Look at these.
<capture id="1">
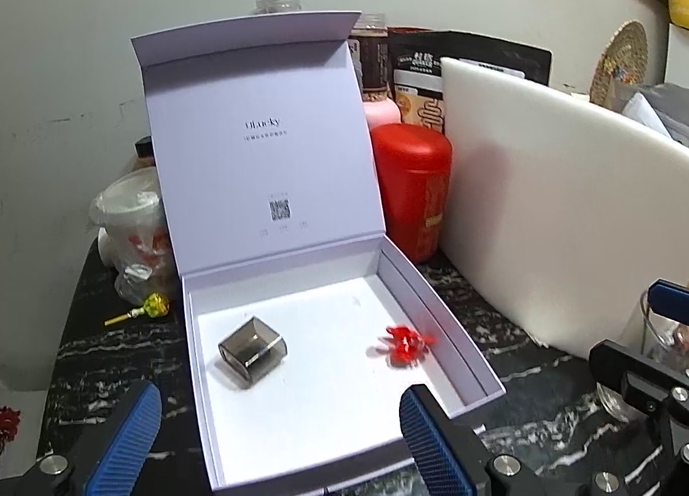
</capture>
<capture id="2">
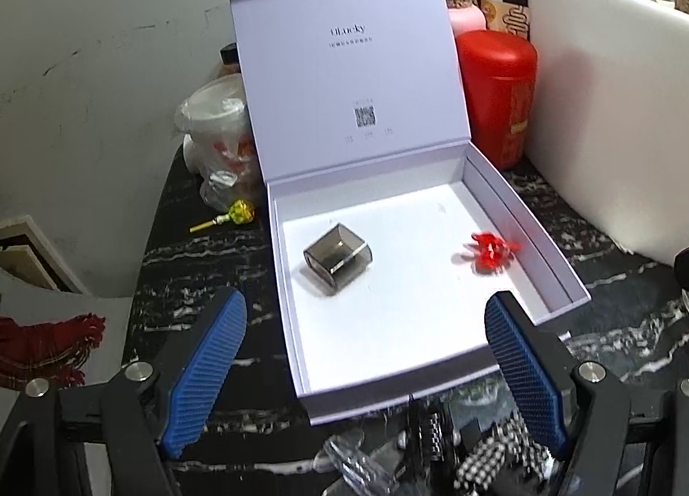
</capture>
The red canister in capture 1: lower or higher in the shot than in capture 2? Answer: lower
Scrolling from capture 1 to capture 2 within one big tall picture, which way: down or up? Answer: down
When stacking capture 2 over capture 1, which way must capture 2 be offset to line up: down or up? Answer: down
